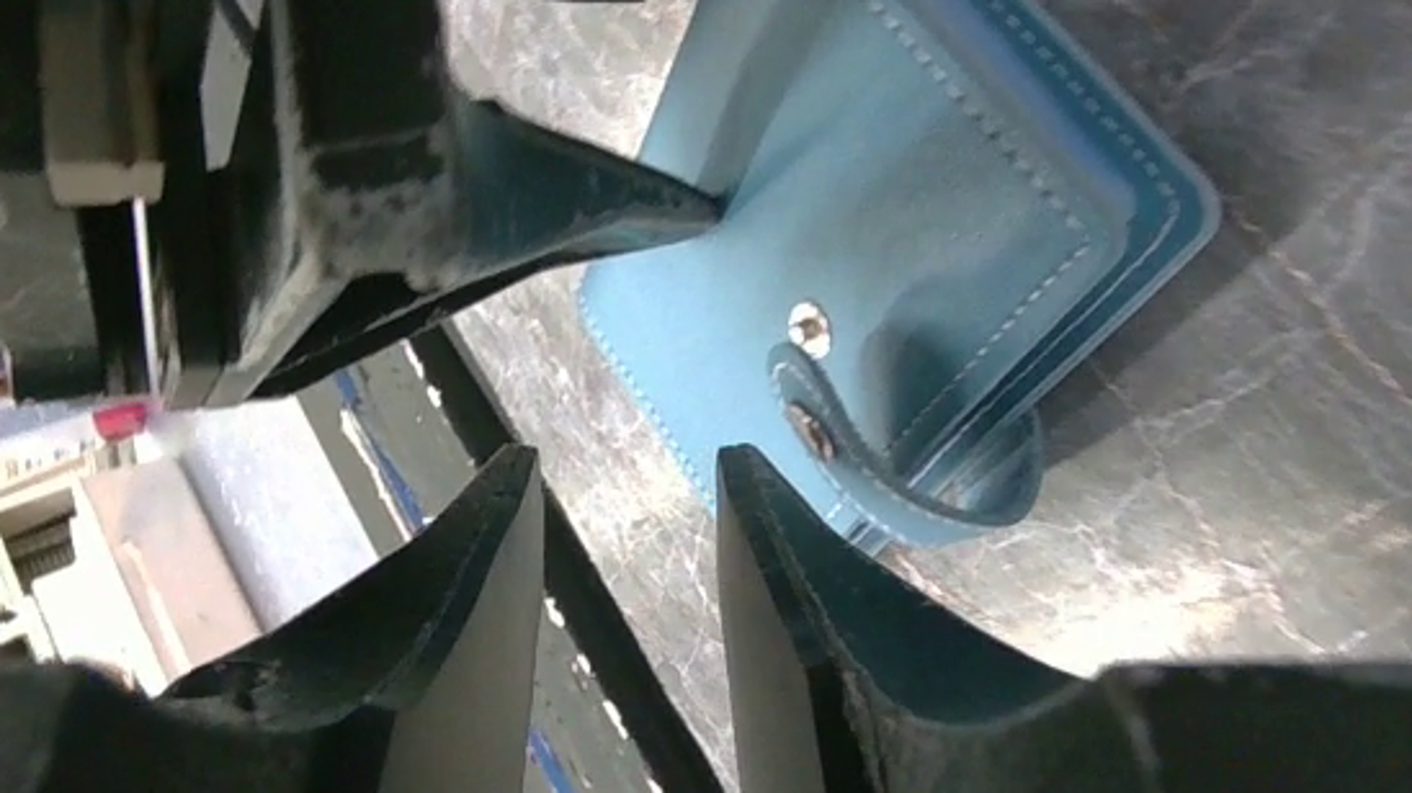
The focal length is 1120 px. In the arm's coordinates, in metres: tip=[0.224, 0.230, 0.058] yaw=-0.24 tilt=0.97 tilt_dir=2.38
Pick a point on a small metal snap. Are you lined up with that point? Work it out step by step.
Small metal snap: pixel (807, 320)
Spot straight below the gripper: (771, 405)
Gap right in the image ≈ -0.002 m
Gap up in the image ≈ 0.011 m
Image right, in the arm's axes = (cos(yaw), sin(yaw)) = (cos(-0.24), sin(-0.24)) = (0.971, -0.238)
Image up, in the arm's axes = (-sin(yaw), cos(yaw)) = (0.238, 0.971)
Move = gap right × image right + gap up × image up = -0.002 × (0.971, -0.238) + 0.011 × (0.238, 0.971) = (0.001, 0.011) m
New position = tip + move = (0.224, 0.230) + (0.001, 0.011) = (0.225, 0.241) m
Distance to move = √(0.001² + 0.011²) = 0.011 m
Lined up (within 0.02 m)? 0.011 < 0.02, so yes
